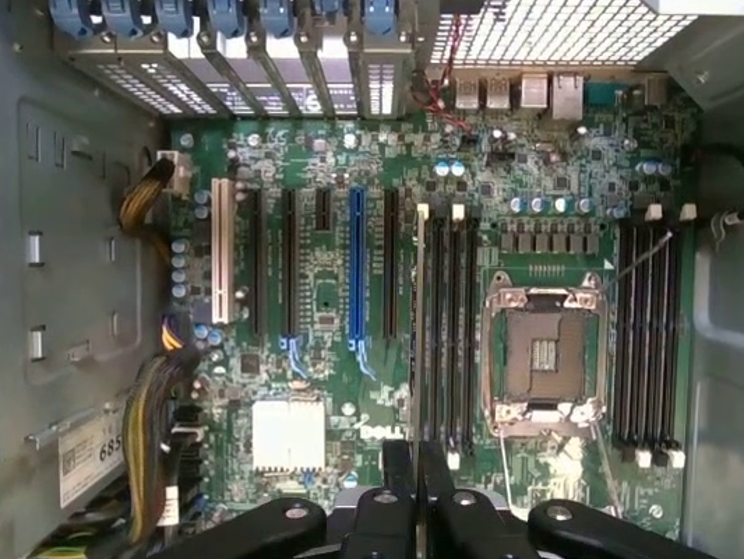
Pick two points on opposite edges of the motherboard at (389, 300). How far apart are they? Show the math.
Real span ≈ 31.6 cm
Opposite edges: (172, 294), (689, 310)
Span in pixels = sqrt((689 - 172)^2 + (310 - 294)^2) = 517 px
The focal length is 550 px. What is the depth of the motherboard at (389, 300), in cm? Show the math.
Depth = focal length * real span / span in pixels = 550 * 31.6 / 517 = 33.6 cm
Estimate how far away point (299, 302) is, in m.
0.34
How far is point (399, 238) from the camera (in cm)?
33.5
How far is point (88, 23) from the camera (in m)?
0.22
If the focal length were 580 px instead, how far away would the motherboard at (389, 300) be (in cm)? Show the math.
Depth = focal length * real span / span in pixels = 580 * 31.6 / 517 = 35.5 cm
